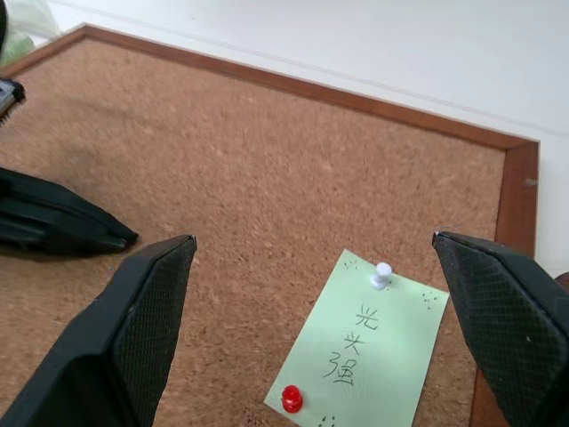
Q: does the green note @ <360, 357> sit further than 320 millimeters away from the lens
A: No.
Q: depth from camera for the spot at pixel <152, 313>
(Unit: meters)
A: Around 0.070 meters.
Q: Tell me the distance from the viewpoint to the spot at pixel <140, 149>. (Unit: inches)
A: Around 8.6 inches.
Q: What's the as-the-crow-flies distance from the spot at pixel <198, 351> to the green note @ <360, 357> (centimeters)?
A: Around 6.5 centimeters.
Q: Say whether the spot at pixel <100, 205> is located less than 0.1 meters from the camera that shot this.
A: No.
